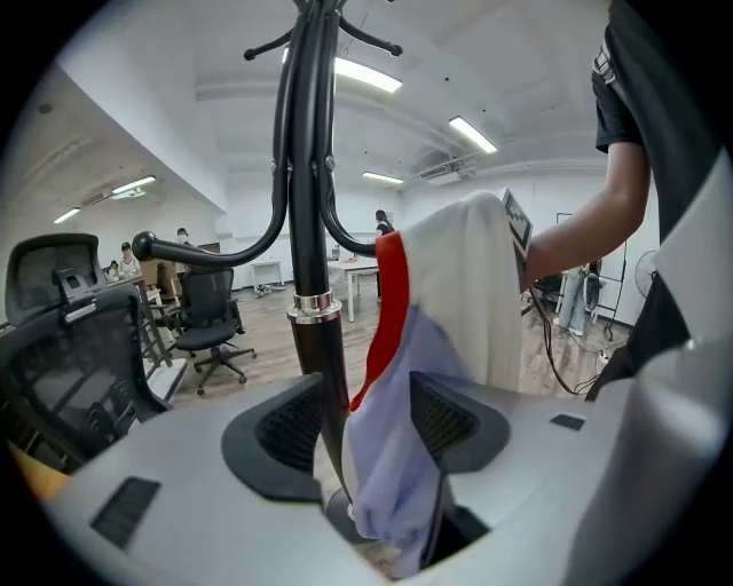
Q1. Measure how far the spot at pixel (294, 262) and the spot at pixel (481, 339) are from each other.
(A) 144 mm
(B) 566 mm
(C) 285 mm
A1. A

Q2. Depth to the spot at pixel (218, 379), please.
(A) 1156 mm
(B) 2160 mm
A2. A

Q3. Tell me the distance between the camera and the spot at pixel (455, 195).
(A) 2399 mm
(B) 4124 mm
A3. B

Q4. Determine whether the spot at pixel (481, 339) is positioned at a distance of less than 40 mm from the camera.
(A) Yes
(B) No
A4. B

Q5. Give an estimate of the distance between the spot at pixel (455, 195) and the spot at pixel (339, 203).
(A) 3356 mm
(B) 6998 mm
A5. A

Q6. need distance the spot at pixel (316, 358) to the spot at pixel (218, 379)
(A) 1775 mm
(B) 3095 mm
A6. A

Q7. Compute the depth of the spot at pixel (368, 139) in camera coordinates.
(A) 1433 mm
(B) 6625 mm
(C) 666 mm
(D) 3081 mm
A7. D

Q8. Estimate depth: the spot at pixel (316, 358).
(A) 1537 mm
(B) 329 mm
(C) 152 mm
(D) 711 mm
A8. C

